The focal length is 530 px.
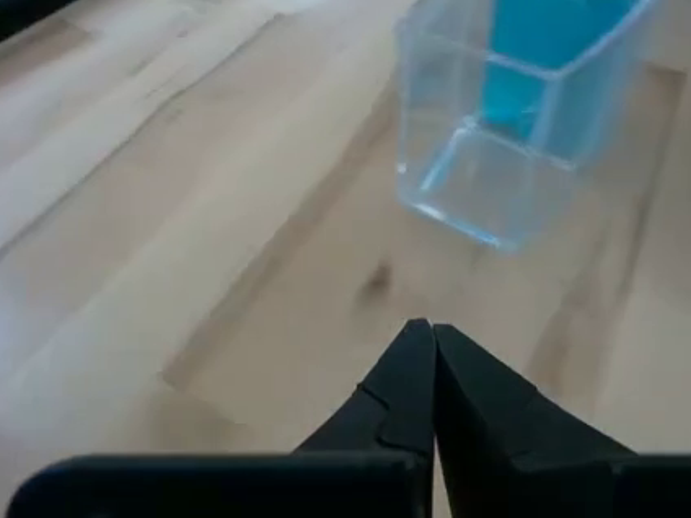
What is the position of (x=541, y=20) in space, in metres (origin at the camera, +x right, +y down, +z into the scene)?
(0.089, -0.108, 0.229)

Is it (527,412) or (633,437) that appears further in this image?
(633,437)

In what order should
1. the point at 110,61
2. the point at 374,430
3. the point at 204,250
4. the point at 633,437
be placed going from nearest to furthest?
the point at 374,430
the point at 633,437
the point at 204,250
the point at 110,61

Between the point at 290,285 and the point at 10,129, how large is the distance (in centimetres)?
21.4

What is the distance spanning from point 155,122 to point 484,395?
0.981 feet

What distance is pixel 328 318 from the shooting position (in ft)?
0.72

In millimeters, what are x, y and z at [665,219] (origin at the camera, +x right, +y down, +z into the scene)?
(157, -19, 246)

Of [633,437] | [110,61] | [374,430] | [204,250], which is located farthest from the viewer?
[110,61]

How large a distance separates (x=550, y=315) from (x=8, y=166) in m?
0.29

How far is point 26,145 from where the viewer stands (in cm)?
31.1

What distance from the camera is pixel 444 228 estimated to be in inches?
9.86

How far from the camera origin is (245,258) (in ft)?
0.81

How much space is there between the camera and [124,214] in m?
0.27

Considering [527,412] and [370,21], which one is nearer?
[527,412]

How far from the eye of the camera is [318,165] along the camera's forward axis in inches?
11.30

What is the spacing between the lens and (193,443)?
19.1cm

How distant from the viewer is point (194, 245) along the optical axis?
0.25 m

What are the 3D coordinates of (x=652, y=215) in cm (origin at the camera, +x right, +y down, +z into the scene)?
(15.1, -2.1, 24.8)

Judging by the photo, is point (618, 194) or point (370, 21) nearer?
point (618, 194)

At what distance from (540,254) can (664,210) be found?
2.87 inches

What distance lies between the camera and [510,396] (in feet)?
0.23

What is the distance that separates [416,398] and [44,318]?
209mm
